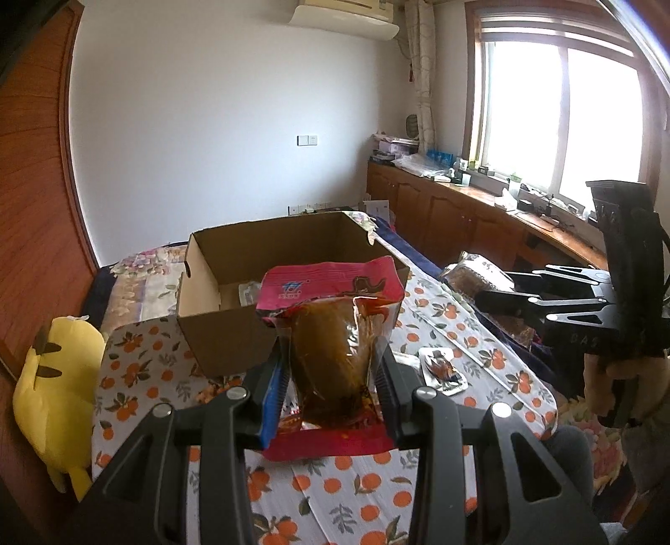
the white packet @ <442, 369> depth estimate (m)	0.327
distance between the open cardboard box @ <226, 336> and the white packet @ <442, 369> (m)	0.291
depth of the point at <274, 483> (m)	0.205
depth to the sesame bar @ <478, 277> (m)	0.178
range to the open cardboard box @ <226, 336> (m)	0.278
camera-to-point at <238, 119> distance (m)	1.533
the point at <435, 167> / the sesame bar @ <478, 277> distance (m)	1.810
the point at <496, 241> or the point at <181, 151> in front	point at <496, 241>
